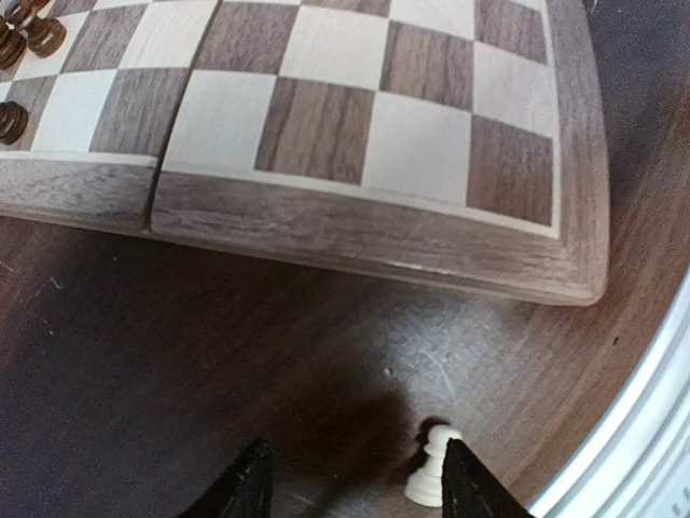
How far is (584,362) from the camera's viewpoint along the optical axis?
0.409 ft

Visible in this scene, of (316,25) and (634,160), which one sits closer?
(316,25)

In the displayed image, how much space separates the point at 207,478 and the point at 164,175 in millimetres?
104

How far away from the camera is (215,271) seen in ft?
0.379

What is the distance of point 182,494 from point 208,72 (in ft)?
0.482

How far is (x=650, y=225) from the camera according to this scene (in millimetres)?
132

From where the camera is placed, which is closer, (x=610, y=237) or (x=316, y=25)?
(x=316, y=25)

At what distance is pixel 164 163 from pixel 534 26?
0.139 metres

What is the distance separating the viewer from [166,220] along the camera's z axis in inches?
3.54

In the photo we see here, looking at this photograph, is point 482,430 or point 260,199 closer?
point 260,199

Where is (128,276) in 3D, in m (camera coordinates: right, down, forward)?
(-0.081, 0.003, 0.112)

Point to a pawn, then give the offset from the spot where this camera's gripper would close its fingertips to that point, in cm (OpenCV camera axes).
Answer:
(431,472), offset (2.6, 1.8, 2.0)

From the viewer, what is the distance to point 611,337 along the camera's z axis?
0.415ft

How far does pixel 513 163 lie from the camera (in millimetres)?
101

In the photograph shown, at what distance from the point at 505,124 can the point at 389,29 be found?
0.158ft

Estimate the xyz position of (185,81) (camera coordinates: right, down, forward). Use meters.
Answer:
(-0.052, -0.057, 0.093)

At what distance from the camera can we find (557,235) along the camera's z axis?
0.329 feet

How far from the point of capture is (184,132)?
0.301 ft
